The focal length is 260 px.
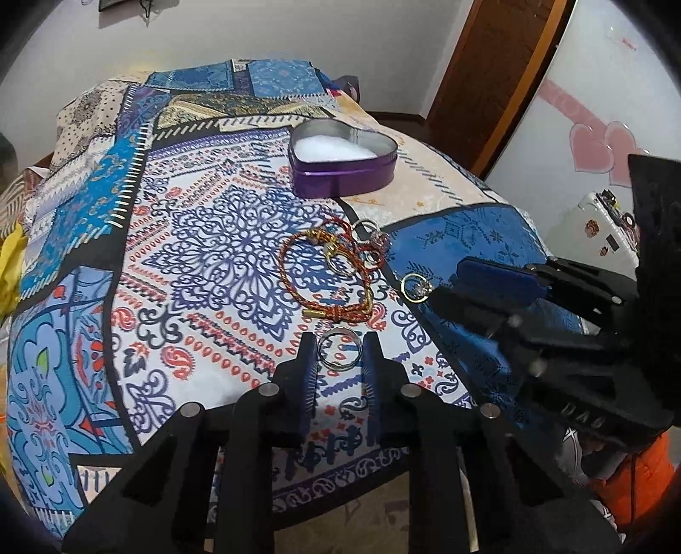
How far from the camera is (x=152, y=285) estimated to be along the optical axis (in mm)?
119

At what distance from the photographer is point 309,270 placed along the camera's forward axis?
15.9 cm

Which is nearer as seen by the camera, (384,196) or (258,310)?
(258,310)

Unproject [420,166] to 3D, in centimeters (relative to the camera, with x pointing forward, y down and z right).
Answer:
(25.2, -11.4, 8.5)

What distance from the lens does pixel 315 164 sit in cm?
18.1

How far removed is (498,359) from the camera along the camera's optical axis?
0.131 m

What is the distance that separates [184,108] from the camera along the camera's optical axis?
239 mm

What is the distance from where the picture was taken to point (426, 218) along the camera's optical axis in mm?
195

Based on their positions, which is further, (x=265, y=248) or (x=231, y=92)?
(x=231, y=92)

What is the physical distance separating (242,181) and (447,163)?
23.2 centimetres

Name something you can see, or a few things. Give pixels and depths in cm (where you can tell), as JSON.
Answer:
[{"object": "patterned cloth", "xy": [204, 256], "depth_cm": 15.4}, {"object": "purple heart tin", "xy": [345, 164], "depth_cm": 18.6}, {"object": "red cord bracelet", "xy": [315, 277]}, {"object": "silver ring", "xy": [341, 352]}]

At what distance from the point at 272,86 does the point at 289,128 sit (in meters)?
0.436

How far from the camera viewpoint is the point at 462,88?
1.446 meters

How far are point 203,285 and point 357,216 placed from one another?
0.117 meters

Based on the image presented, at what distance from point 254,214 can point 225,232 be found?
0.083 feet

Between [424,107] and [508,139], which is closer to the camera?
[508,139]

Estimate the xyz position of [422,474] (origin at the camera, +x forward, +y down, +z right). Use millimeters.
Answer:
(48, 49, 20)

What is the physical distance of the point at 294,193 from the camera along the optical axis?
0.669 ft
